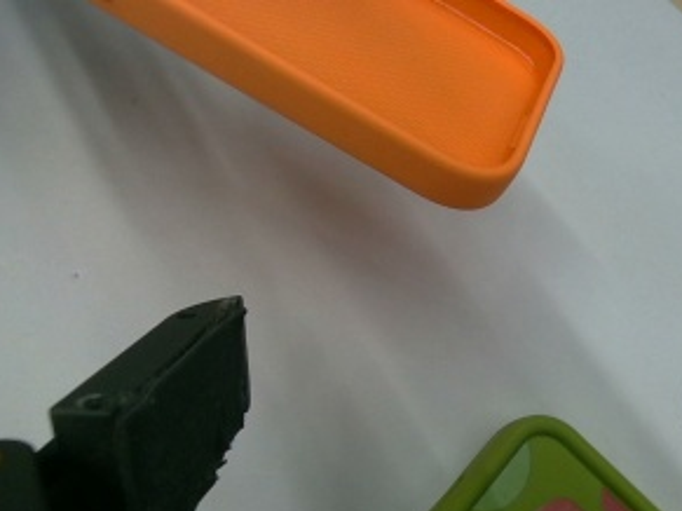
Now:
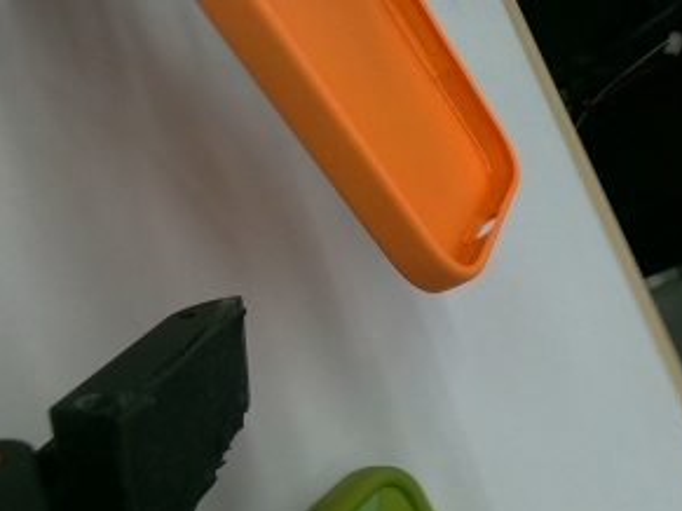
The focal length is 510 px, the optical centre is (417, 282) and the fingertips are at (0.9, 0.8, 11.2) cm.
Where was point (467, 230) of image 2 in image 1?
[515, 135]
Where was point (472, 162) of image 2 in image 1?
[513, 67]
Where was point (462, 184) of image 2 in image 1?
[504, 92]
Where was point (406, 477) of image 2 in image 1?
[555, 422]
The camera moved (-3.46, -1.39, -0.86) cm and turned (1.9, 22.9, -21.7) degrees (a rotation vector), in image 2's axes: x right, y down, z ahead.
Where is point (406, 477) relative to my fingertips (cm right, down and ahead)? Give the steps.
In image 1: (555, 422)
Lens distortion: small
With the camera's turn undone = (555, 422) rotated by (-1.9, -22.9, 21.7) degrees = (288, 442)
Shift in x = 288 - 406 = -118 px
Pixels from centre = 288 - 417 = -129 px
Depth = (focal length * move right - pixels from centre * move ahead) / shift = (510 * (-3.46) - (-129) * (-0.86)) / (-118) = (-1764.6 - 110.94) / (-118) = -1875.54 / (-118) = 15.9 cm
Right of the camera = (x - centre x) * depth / focal length = (406 - 417) * 15.9 / 510 = -0.3 cm
Down from the camera = (y - centre y) * depth / focal length = (477 - 282) * 15.9 / 510 = 6.1 cm
Offset = (right, down, depth) - fingertips = (-0.3, 6.1, 15.9) - (0.9, 0.8, 11.2) = (-1.2, 5.3, 4.7) cm
Between the fingers? no
